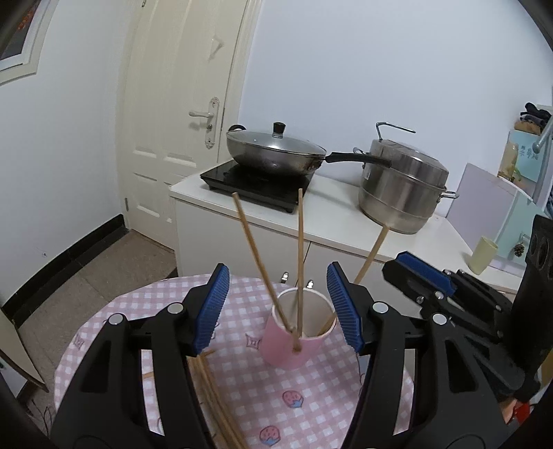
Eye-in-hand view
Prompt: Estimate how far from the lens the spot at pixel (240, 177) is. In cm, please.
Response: Approx. 58.6 centimeters

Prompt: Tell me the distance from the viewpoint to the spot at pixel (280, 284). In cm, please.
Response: Approx. 40.9 centimeters

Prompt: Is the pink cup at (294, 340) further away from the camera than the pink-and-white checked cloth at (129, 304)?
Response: No

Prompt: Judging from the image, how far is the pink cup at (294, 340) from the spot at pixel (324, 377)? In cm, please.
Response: Approx. 12.5 centimeters

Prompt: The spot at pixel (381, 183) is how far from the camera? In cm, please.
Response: Approx. 55.2 centimeters

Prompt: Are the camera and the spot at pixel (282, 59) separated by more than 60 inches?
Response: No

